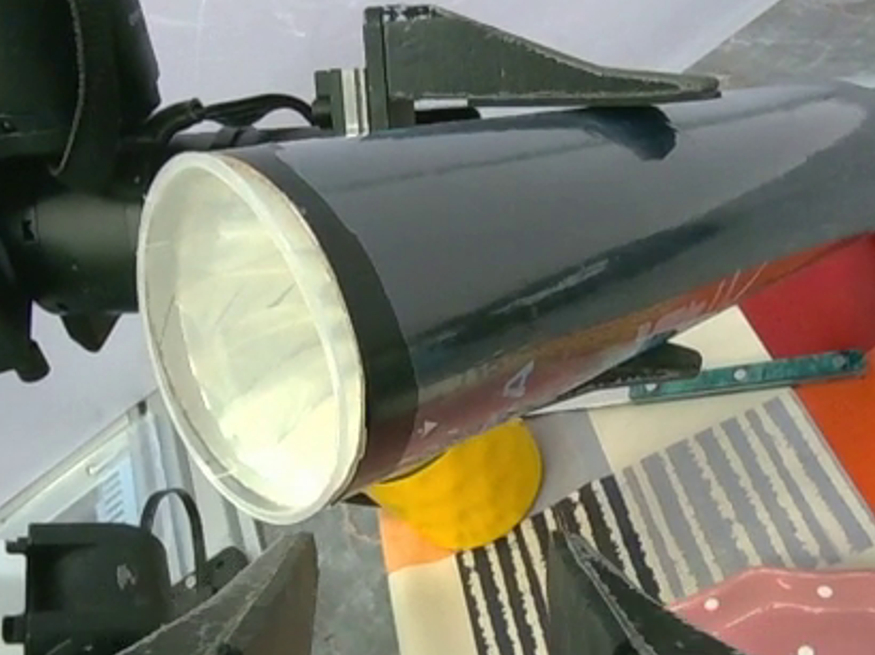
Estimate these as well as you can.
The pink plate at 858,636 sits 9.8 inches from the gripper's fingertips.
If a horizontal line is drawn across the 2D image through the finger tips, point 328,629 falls below it.
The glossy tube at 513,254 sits 2.2 inches from the gripper's fingertips.
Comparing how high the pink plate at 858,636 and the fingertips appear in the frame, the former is lower.
